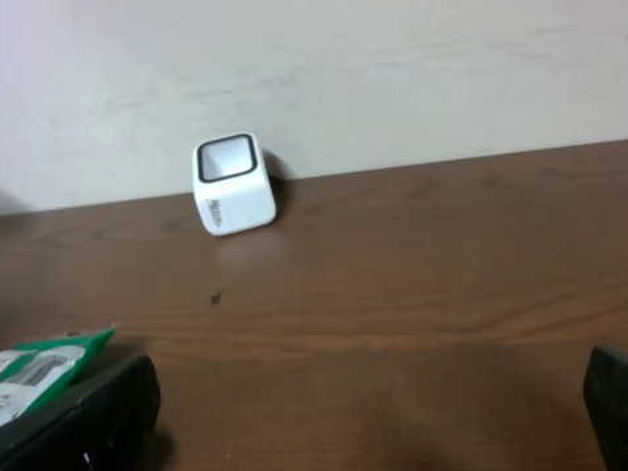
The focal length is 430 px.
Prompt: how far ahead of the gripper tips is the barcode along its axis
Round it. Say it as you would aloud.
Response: sixteen centimetres

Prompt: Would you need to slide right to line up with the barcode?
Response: no

